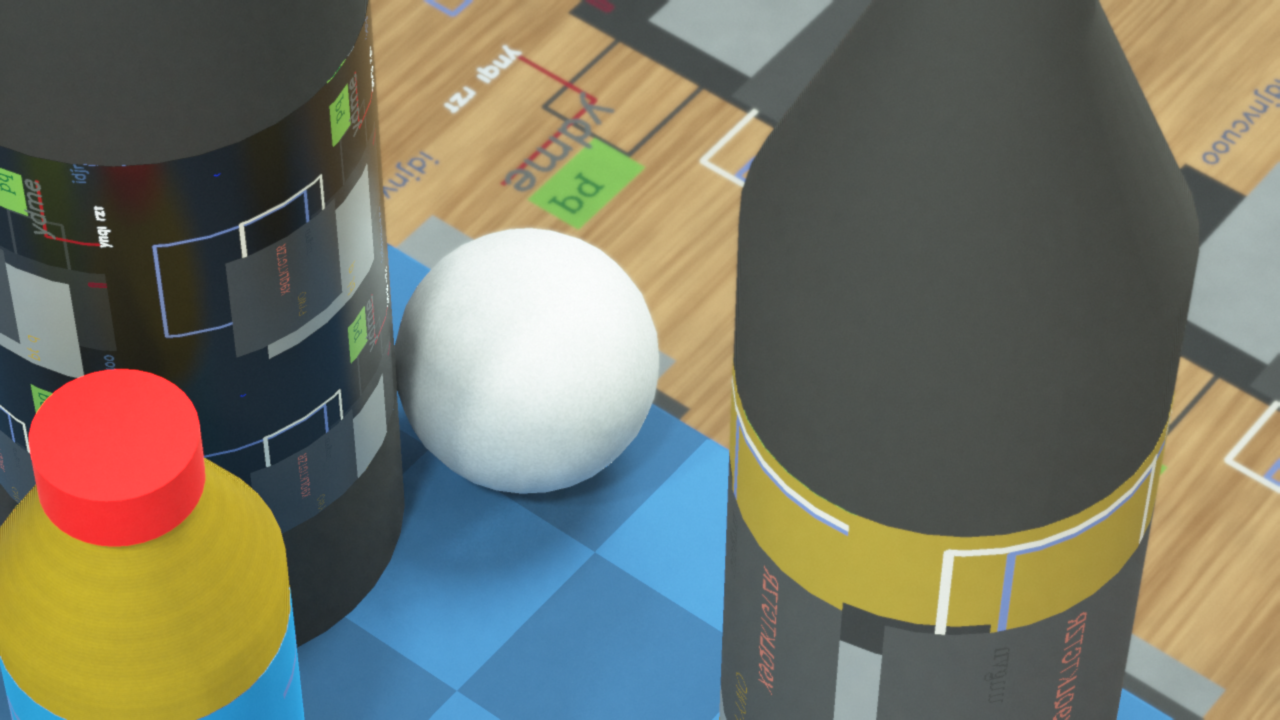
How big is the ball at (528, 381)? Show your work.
Actual size: about 5.6 cm
Endpoints: (518, 229), (536, 492)
Size in the image = sqrt((536 - 518)^2 + (492 - 229)^2) = 264 px
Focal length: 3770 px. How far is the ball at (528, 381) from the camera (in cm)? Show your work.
Distance from the camera = focal length * actual size / size in the image = 3770 * 5.6 / 264 = 80.0 cm
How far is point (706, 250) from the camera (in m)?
2.043
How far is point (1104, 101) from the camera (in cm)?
58.4
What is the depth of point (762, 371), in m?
0.624
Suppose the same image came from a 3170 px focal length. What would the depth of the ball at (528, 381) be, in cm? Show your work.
Distance from the camera = focal length * actual size / size in the image = 3170 * 5.6 / 264 = 67.2 cm
